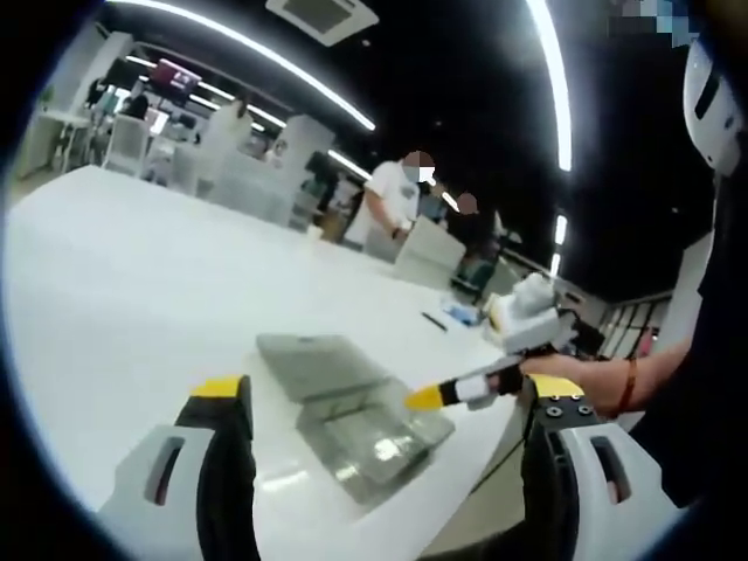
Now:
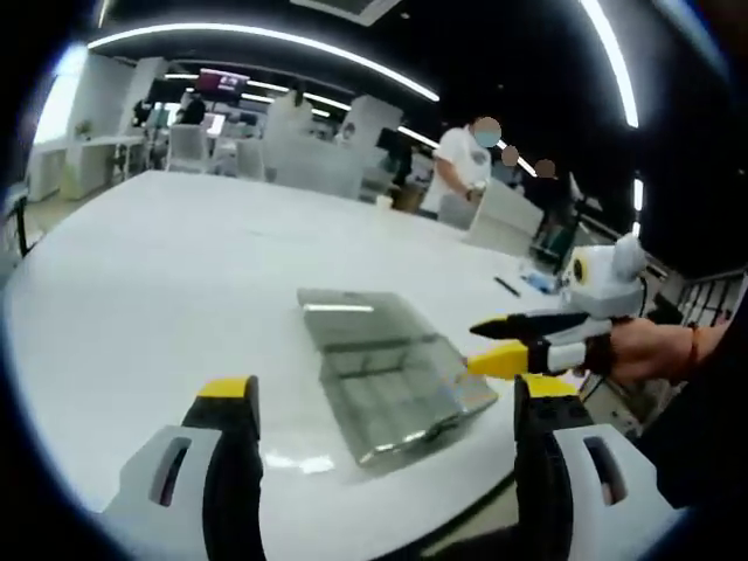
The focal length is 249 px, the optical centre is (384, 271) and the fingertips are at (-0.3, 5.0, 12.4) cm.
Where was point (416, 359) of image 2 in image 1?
[375, 400]
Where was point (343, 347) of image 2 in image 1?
[316, 397]
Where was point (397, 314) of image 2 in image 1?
[353, 361]
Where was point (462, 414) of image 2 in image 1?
[426, 445]
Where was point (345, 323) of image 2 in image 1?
[309, 370]
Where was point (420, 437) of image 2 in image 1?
[398, 468]
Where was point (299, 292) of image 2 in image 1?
[259, 338]
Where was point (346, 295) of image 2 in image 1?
[301, 340]
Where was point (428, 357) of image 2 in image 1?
[385, 397]
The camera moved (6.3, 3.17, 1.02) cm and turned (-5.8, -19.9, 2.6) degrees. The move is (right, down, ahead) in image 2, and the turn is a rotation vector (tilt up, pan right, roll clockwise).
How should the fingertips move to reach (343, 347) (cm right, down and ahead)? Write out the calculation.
Same point in image 1: (316, 397)
Lens distortion: too large to triangulate
Depth ≈ 24.5 cm
Right of the camera ≈ -4.3 cm
Down from the camera ≈ 7.8 cm
From the fingertips = (right, down, depth) - fingertips = (-4.3, 7.8, 24.5) - (-0.3, 5.0, 12.4) = (-4.0, 2.8, 12.1) cm
If I closed now, would that point be between the fingertips? no
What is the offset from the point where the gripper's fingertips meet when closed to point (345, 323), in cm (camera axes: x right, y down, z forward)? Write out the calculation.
Same point in image 1: (309, 370)
Lens distortion: too large to triangulate
Depth ≈ 31.3 cm
Right of the camera ≈ -5.0 cm
Down from the camera ≈ 6.7 cm
From the fingertips = (right, down, depth) - fingertips = (-5.0, 6.7, 31.3) - (-0.3, 5.0, 12.4) = (-4.7, 1.7, 18.9) cm
If I closed now, would that point be between the fingertips? no
